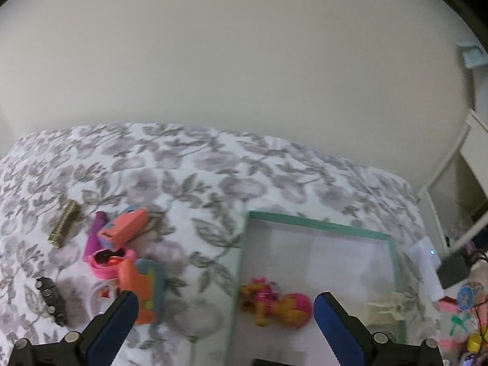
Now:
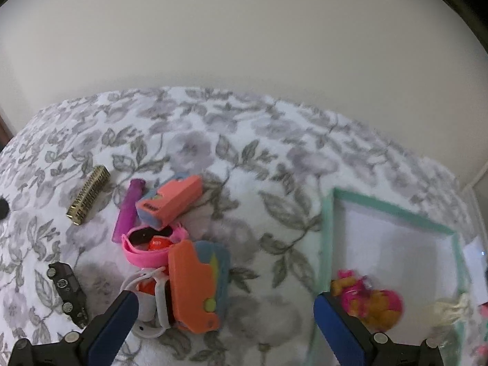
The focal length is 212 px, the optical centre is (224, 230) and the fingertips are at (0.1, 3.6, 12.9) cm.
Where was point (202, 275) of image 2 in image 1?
[142, 283]
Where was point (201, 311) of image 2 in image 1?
[142, 309]
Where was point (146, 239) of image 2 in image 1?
[106, 258]
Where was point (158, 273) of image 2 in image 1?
[111, 282]
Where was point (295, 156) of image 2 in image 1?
[226, 185]
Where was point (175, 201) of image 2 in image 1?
[126, 229]
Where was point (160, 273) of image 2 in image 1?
[113, 282]
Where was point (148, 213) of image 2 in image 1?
[105, 239]
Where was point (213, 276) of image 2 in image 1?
[150, 284]
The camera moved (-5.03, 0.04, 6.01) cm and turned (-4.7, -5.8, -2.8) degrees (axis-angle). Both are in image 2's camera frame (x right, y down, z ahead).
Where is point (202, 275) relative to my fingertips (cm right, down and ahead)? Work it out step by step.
Same point in image 1: (142, 283)
Lens distortion: too large to triangulate
Depth by eye ≈ 15.3 cm
Right of the camera = (x - centre x) * depth / focal length = (202 - 224) * 15.3 / 212 = -1.6 cm
Down from the camera = (y - centre y) * depth / focal length = (275 - 230) * 15.3 / 212 = 3.2 cm
From the fingertips = (right, down, depth) - fingertips = (-1.6, 3.2, 15.3) - (0.1, 3.6, 12.9) = (-1.7, -0.4, 2.4) cm
Between the fingers? no
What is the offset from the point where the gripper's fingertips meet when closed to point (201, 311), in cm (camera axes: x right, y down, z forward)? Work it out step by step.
Same point in image 1: (142, 309)
Lens distortion: too large to triangulate
Depth by eye ≈ 14.3 cm
Right of the camera ≈ -1.7 cm
Down from the camera ≈ 5.7 cm
From the fingertips = (right, down, depth) - fingertips = (-1.7, 5.7, 14.3) - (0.1, 3.6, 12.9) = (-1.8, 2.1, 1.4) cm
Between the fingers? no
